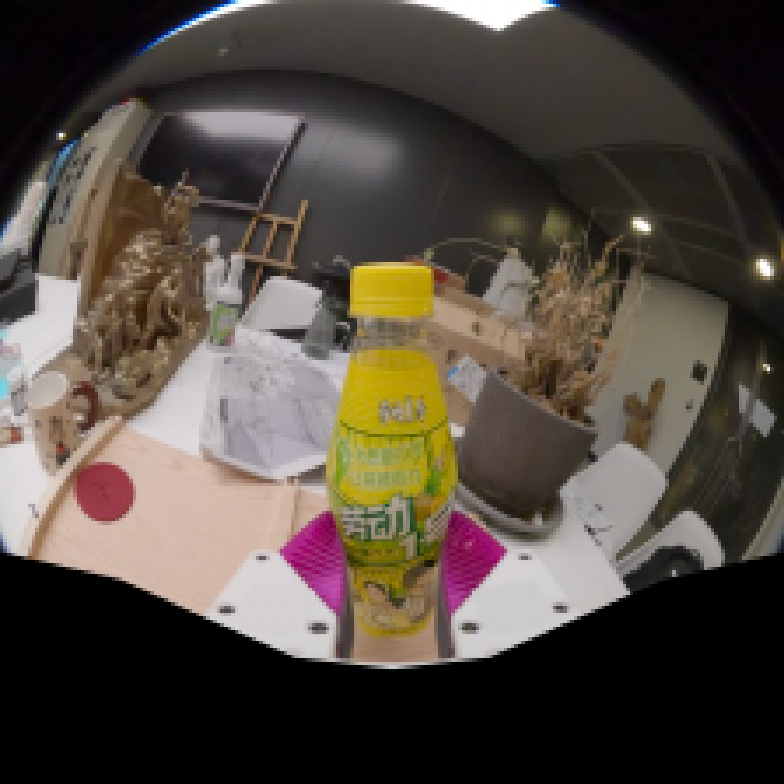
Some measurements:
[request] check: width of the yellow bottle < 3 centimeters? (yes/no)
[reply] no
